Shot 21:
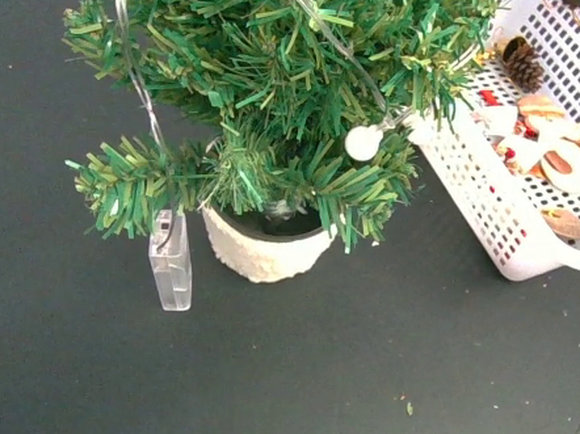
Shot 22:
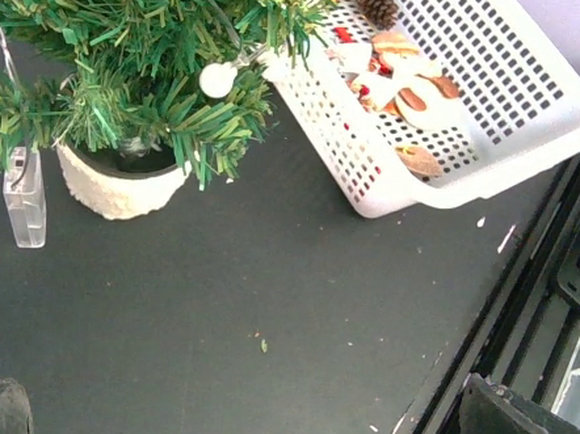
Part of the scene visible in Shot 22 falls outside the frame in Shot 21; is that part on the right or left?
Right
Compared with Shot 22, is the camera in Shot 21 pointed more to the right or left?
Left
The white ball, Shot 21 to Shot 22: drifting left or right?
Left
